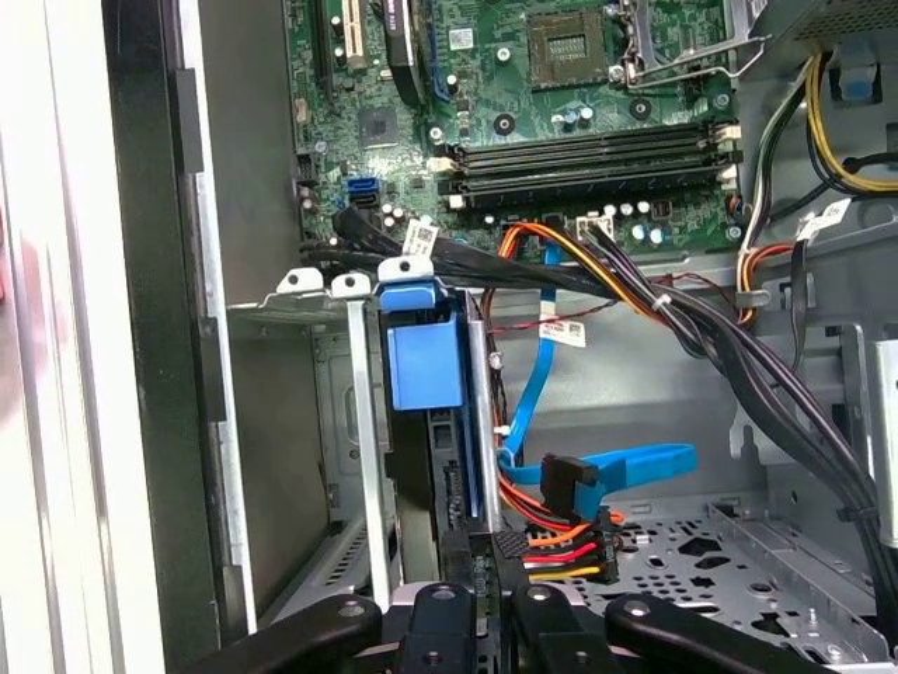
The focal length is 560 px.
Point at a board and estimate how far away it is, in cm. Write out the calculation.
Position in the image: (366, 132)
Edge pixels: (296, 127), (657, 127)
Apparent size = 657 - 296 = 361 px
Actual size ~ 20.2 cm
Distance = focal length * actual size / apparent size = 560 * 20.2 / 361 = 31.3 cm
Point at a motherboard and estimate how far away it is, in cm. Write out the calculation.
Position in the image: (474, 118)
Edge pixels: (295, 127), (737, 127)
Apparent size = 737 - 295 = 442 px
Actual size ~ 24.0 cm
Distance = focal length * actual size / apparent size = 560 * 24.0 / 442 = 30.4 cm
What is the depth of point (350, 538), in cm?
28.3
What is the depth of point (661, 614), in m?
0.104
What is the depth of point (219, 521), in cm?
16.8
